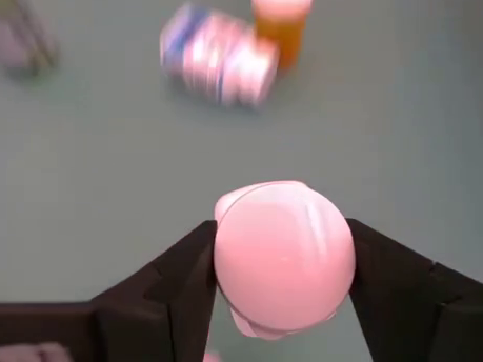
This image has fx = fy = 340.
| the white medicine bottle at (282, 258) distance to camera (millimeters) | 88 |
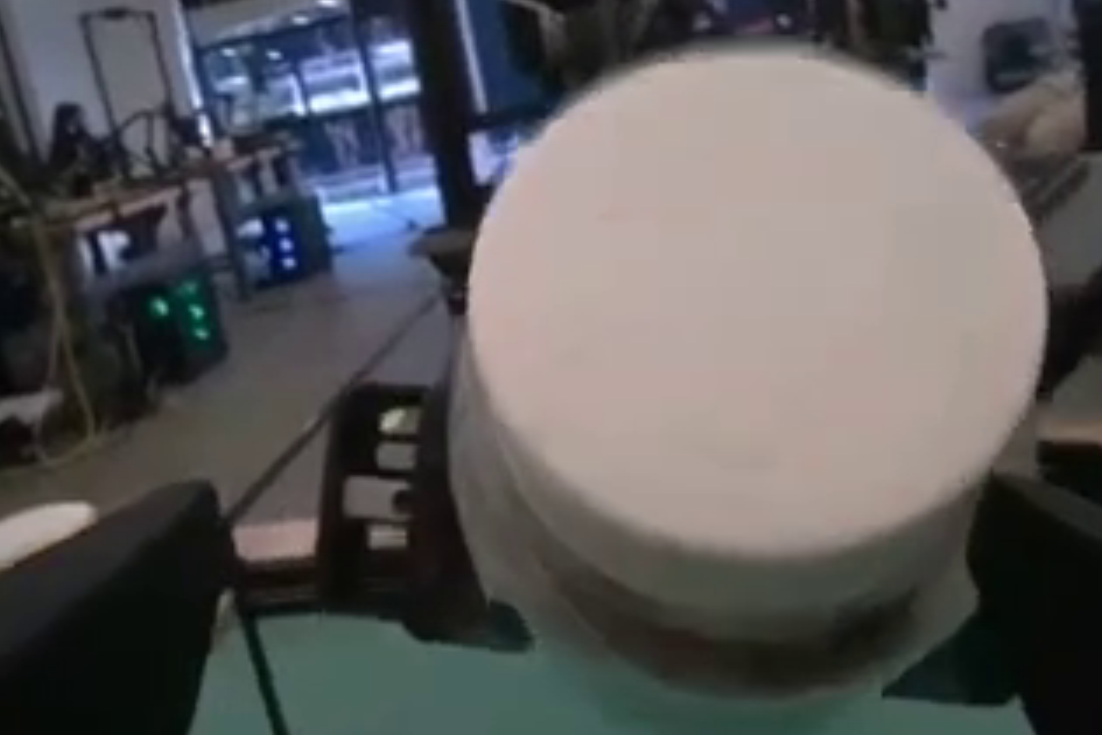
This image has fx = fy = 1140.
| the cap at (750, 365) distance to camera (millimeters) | 96 |
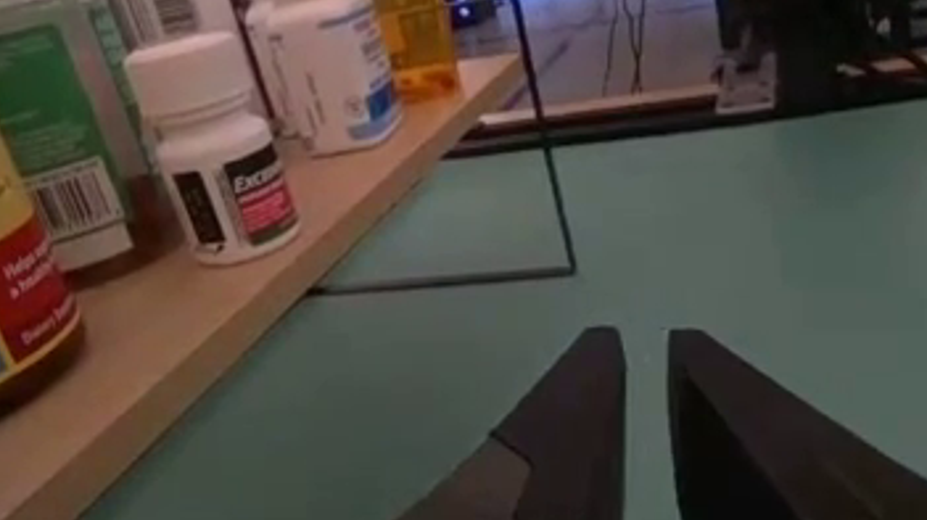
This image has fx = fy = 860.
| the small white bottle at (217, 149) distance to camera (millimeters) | 259 |
